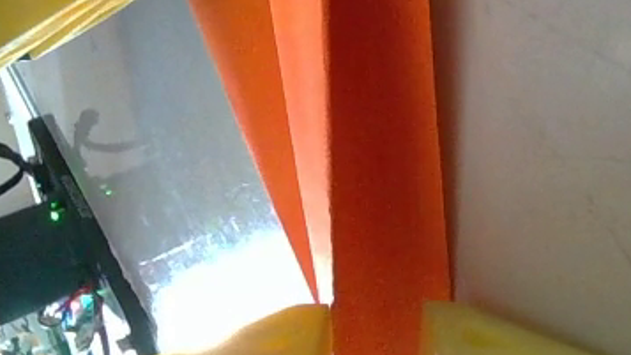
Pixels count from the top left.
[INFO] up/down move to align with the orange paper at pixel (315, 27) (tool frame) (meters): up 0.038
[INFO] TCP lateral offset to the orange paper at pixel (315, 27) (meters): left 0.009
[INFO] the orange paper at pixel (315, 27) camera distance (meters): 0.092
